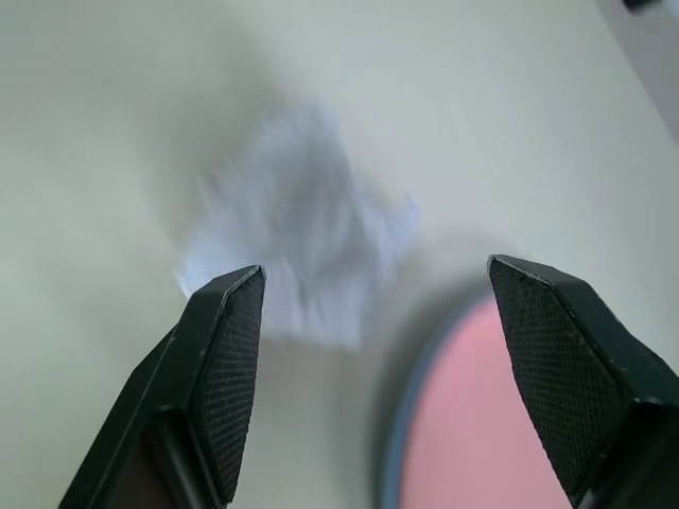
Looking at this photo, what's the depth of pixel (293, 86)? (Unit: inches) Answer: 8 inches
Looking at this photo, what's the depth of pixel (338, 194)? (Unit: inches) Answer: 8 inches
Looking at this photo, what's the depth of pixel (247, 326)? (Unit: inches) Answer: 3 inches
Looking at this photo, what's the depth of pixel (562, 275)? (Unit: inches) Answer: 3 inches
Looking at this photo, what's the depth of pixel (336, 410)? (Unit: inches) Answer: 7 inches
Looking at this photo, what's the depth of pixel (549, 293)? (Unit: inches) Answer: 3 inches
